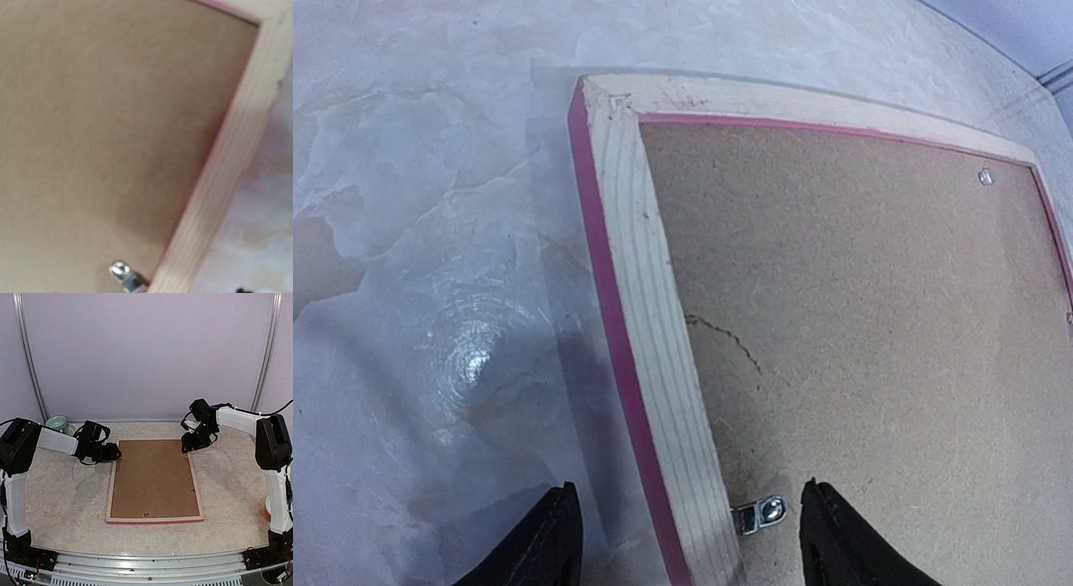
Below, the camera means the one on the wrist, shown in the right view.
**Does the backing board seen at (866, 317) sit on the left-hand side of the gripper in this picture?**
no

**Left or right: where is the clip seen at (762, 512) relative to the jaws? Reply in plain English.**
I'd say right.

**What's the remaining forward stroke to the backing board seen at (866, 317) (metres)? No need to be exact. Reply in plain English.**
Approximately 0.06 m.

**Looking through the gripper camera, what's the vertical distance between the gripper's aim line and the backing board seen at (866, 317) (metres)? No need to be exact. Reply in plain English.**
0.02 m up in the tool frame.

